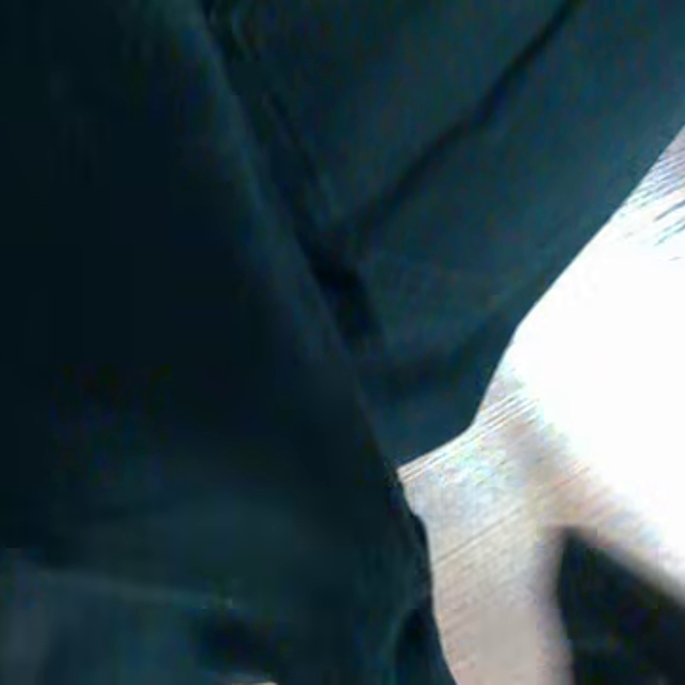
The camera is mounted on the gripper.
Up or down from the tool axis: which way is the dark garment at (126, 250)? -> Move the gripper up.
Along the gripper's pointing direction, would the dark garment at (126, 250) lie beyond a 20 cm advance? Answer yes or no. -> No.
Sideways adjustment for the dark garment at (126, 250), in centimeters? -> Estimate: 4.3 cm to the left.
